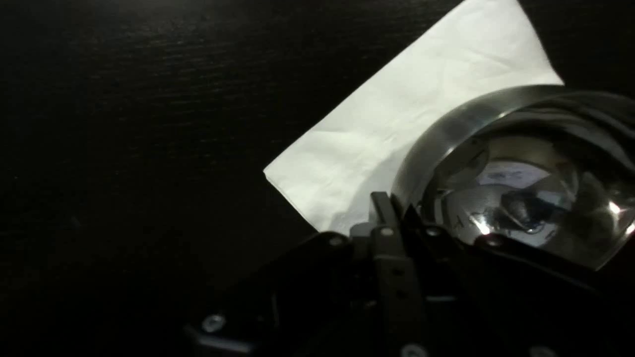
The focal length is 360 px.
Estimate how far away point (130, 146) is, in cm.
23.1
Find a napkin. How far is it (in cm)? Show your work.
Pixel: (477, 55)
Endpoints: (287, 200), (532, 28)
Span in the image = √((532 - 287)² + (200 - 28)²) = 299 px
Actual span ≈ 17.2 cm
Distance = focal length · actual span / span in the image = 360 · 17.2 / 299 = 20.7 cm
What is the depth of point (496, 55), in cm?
20.4
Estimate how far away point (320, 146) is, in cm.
22.4
